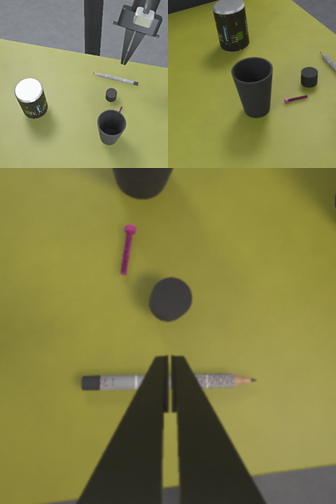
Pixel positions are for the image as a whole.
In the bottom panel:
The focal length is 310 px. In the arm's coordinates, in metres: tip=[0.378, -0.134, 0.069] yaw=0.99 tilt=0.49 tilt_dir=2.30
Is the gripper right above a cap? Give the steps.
Cap: at (170, 299)
Where the gripper would land: (152, 358)
Gap right in the picture ≈ 0.013 m
Gap up in the picture ≈ 0.047 m
Picture right, in the arm's axes = (cos(yaw), sin(yaw)) = (cos(0.99), sin(0.99)) = (0.549, 0.836)
Picture up, in the arm's axes = (-sin(yaw), cos(yaw)) = (-0.836, 0.549)
Move = gap right * picture right + gap up * picture up = 0.013 * (0.549, 0.836) + 0.047 * (-0.836, 0.549) = (-0.032, 0.037) m
Target = tip + move = (0.378, -0.134) + (-0.032, 0.037) = (0.346, -0.097) m
Length of the move = sqrt((-0.032)^2 + 0.037^2) = 0.049 m
Lined up (within 0.02 m)? 0.049 >= 0.02, so no
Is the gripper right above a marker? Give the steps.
Marker: at (135, 380)
Where the gripper would land: (152, 358)
Gap right in the picture ≈ -0.015 m
Gap up in the picture ≈ -0.018 m
Picture right, in the arm's axes = (cos(yaw), sin(yaw)) = (cos(0.99), sin(0.99)) = (0.549, 0.836)
Picture up, in the arm's axes = (-sin(yaw), cos(yaw)) = (-0.836, 0.549)
Move = gap right * picture right + gap up * picture up = -0.015 * (0.549, 0.836) + (-0.018) * (-0.836, 0.549) = (0.007, -0.022) m
Target = tip + move = (0.378, -0.134) + (0.007, -0.022) = (0.385, -0.156) m
Length of the move = sqrt(0.007^2 + (-0.022)^2) = 0.023 m
Lined up (within 0.02 m)? 0.023 >= 0.02, so no
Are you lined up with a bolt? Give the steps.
Bolt: at (127, 246)
Where the gripper would land: (152, 358)
Gap right in the picture ≈ -0.023 m
Gap up in the picture ≈ 0.096 m
Picture right, in the arm's axes = (cos(yaw), sin(yaw)) = (cos(0.99), sin(0.99)) = (0.549, 0.836)
Picture up, in the arm's axes = (-sin(yaw), cos(yaw)) = (-0.836, 0.549)
Move = gap right * picture right + gap up * picture up = -0.023 * (0.549, 0.836) + 0.096 * (-0.836, 0.549) = (-0.093, 0.033) m
Target = tip + move = (0.378, -0.134) + (-0.093, 0.033) = (0.285, -0.101) m
Length of the move = sqrt((-0.093)^2 + 0.033^2) = 0.099 m
Lined up (within 0.02 m)? 0.099 >= 0.02, so no
